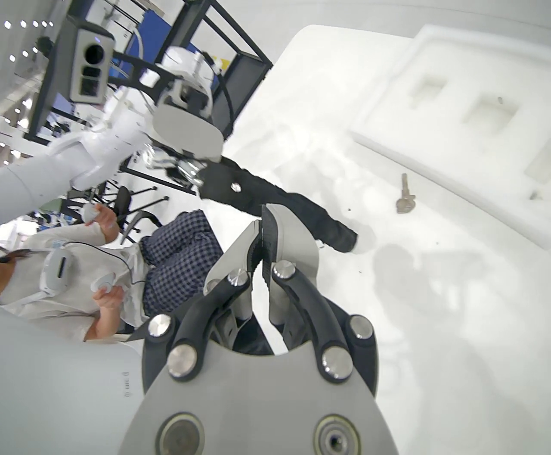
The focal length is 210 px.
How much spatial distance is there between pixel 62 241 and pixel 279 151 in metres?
0.853

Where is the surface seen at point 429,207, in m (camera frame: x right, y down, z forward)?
(0.237, -0.019, 0.286)

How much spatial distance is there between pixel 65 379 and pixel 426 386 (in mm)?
483

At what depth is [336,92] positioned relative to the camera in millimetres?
426

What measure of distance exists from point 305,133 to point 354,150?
0.425 feet

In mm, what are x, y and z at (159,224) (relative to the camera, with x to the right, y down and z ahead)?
(-546, 21, 1046)

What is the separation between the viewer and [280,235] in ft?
0.332

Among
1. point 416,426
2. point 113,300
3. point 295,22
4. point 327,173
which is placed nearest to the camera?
point 416,426

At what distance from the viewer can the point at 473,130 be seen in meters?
0.242

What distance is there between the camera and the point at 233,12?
218.9 cm

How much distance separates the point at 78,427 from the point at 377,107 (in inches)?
24.99

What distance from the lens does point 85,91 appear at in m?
0.177

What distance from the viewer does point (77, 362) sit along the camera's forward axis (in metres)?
0.284

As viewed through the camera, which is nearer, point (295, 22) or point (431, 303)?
point (431, 303)

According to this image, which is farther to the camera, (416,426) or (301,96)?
(301,96)

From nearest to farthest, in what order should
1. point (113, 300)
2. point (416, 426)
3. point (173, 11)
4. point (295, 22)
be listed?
point (416, 426) → point (113, 300) → point (295, 22) → point (173, 11)

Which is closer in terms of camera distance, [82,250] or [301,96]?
[301,96]

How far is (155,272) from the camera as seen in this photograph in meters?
0.856

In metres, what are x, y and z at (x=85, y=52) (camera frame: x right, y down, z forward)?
(-0.151, -0.141, 0.156)

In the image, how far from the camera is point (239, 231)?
1.755 feet

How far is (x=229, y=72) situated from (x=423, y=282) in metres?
1.359

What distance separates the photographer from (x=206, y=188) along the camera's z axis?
0.179 meters

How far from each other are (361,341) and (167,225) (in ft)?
3.149
